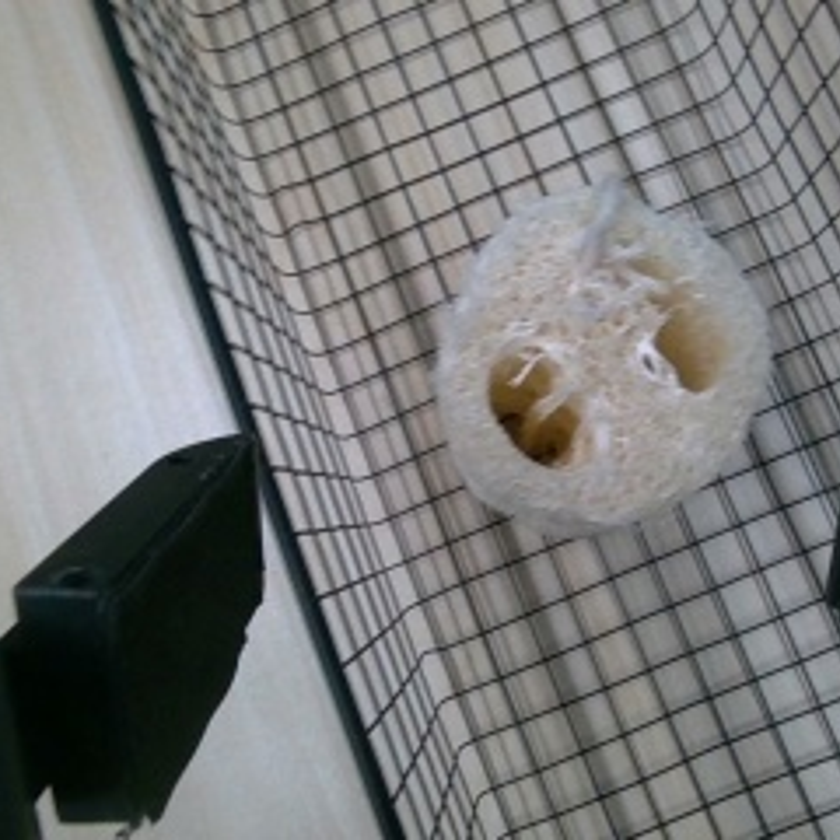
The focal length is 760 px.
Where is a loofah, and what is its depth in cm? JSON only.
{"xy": [600, 379], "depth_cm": 13.9}
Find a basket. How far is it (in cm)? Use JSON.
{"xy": [782, 159], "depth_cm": 22.1}
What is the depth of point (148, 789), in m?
0.069
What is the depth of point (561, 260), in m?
0.135
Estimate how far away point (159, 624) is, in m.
0.070
